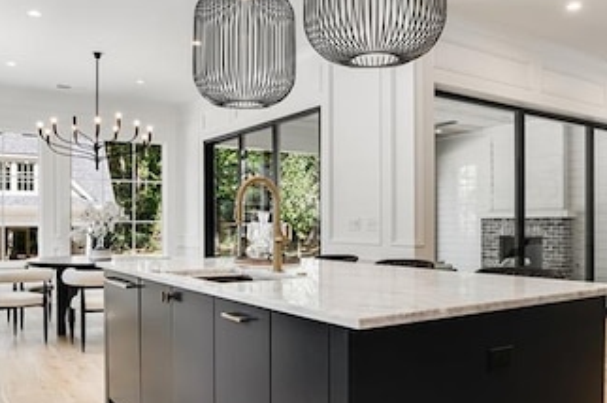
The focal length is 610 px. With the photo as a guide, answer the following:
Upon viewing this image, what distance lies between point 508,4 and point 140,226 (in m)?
5.87

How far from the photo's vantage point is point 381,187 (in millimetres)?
5022

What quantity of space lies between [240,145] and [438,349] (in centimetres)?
612

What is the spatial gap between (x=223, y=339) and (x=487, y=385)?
874 mm

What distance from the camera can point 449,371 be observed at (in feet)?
5.40

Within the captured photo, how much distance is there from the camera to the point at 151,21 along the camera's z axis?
5269mm

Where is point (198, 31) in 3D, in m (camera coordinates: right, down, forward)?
(-0.58, -0.94, 3.42)

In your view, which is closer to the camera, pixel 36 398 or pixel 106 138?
pixel 36 398

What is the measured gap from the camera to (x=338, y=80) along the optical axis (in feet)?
18.1

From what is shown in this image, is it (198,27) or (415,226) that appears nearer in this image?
(198,27)

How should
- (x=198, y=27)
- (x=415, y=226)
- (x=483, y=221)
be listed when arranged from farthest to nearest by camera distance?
(x=483, y=221), (x=415, y=226), (x=198, y=27)

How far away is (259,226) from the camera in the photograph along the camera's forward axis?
3.39 metres

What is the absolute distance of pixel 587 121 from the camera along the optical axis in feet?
21.1

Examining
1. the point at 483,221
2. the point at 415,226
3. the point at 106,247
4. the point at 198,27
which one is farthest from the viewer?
the point at 106,247

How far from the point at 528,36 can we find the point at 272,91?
3.09 meters

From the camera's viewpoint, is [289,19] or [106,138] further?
[106,138]

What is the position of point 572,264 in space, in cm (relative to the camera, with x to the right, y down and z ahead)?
(286, 68, 637)

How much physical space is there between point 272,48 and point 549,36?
10.4 feet

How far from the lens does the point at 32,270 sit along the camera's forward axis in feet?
19.2

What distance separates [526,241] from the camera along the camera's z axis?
19.0 ft

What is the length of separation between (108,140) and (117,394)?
568 centimetres

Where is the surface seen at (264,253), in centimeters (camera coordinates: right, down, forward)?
(-22, 30, 342)

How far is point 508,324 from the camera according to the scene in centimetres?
180
